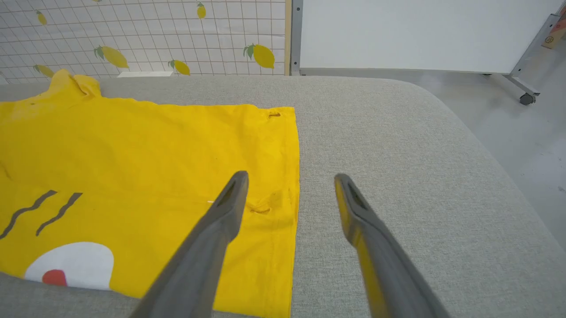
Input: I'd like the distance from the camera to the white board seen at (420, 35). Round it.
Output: It's 96 cm away.
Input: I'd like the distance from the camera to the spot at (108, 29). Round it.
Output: It's 77 cm away.
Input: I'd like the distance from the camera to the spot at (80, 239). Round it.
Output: It's 18 cm away.
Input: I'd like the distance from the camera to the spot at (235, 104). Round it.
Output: It's 34 cm away.
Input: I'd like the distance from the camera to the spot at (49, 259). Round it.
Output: It's 17 cm away.
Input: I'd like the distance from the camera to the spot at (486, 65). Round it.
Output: It's 106 cm away.
